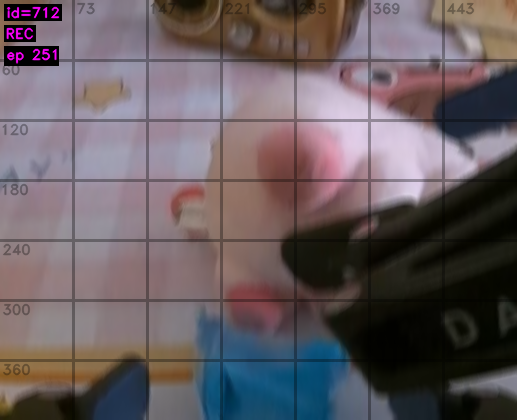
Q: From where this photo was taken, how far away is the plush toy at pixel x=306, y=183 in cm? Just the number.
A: 13.9
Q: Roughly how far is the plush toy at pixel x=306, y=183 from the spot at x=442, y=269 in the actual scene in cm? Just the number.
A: 6.7
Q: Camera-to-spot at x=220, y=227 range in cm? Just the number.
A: 17.0
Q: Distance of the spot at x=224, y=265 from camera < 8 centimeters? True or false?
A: False
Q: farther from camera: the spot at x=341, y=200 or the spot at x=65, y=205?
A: spot at x=65, y=205
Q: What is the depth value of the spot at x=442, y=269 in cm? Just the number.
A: 7.5
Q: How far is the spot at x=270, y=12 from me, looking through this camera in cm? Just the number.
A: 30.7
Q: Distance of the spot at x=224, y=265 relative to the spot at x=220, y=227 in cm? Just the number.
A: 1.5
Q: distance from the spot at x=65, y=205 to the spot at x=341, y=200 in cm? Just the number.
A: 14.4
